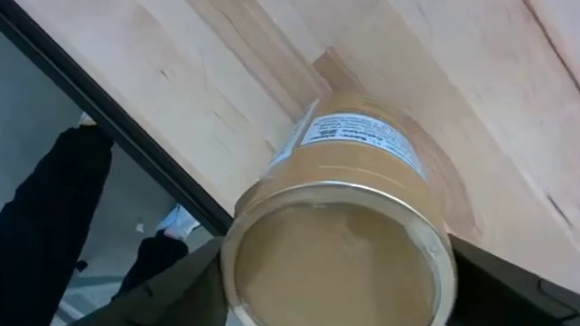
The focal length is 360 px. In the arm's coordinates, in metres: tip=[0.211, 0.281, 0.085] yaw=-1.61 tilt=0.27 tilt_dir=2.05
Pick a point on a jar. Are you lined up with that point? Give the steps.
Jar: pixel (338, 246)
Spot straight below the gripper: (338, 254)
Error right in the picture ≈ 0.001 m
Error up in the picture ≈ 0.014 m
Picture right, in the arm's axes = (cos(yaw), sin(yaw)) = (cos(-1.61), sin(-1.61)) = (-0.039, -0.999)
Picture up, in the arm's axes = (-sin(yaw), cos(yaw)) = (0.999, -0.039)
Move = error right × picture right + error up × picture up = 0.001 × (-0.039, -0.999) + 0.014 × (0.999, -0.039) = (0.014, -0.002) m
Goal = tip + move = (0.211, 0.281) + (0.014, -0.002) = (0.225, 0.279) m
Distance to move = √(0.014² + (-0.002)²) = 0.014 m
Lined up (within 0.02 m)? 0.014 < 0.02, so yes
